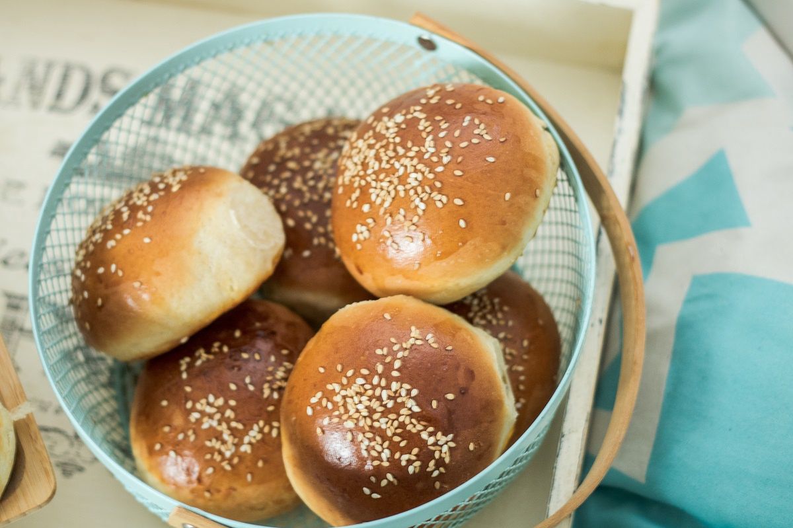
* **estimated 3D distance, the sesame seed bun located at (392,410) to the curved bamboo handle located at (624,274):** 11.7 centimeters.
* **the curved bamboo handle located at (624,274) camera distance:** 44.7 centimeters.
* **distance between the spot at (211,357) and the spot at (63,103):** 18.6 centimeters.
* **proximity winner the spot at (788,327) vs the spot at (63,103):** The spot at (788,327).
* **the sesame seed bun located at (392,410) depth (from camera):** 40.4 centimeters.
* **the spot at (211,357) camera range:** 45.2 centimeters.
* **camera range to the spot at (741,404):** 44.8 centimeters.
